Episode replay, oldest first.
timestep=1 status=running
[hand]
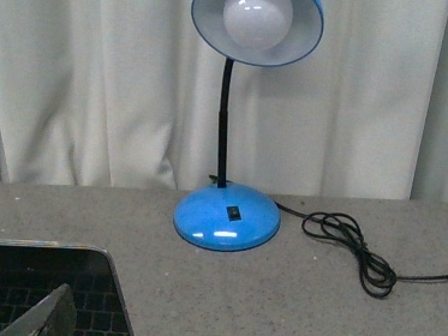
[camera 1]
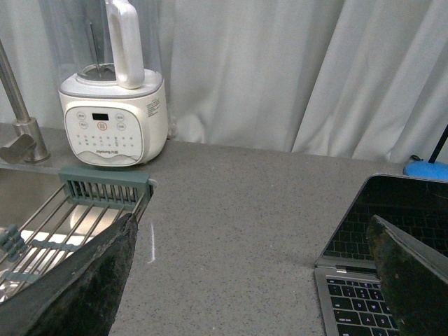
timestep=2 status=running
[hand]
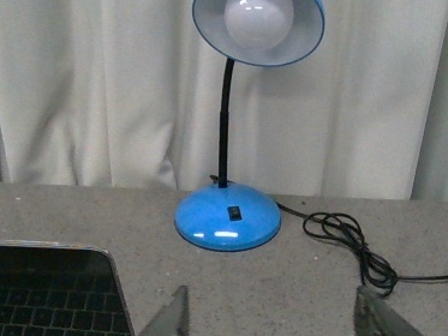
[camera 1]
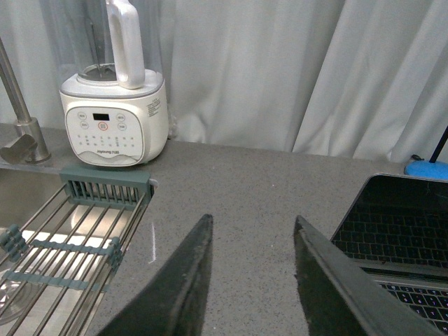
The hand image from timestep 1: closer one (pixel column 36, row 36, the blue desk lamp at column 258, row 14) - The blue desk lamp at column 258, row 14.
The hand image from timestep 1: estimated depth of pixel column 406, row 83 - 0.601 meters.
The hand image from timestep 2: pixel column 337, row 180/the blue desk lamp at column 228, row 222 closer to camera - The blue desk lamp at column 228, row 222.
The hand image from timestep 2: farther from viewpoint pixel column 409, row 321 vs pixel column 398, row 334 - Pixel column 409, row 321.
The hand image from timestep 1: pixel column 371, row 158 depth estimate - 0.658 meters.
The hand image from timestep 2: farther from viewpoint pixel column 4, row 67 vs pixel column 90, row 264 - Pixel column 4, row 67.
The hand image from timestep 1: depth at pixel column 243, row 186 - 0.648 meters.
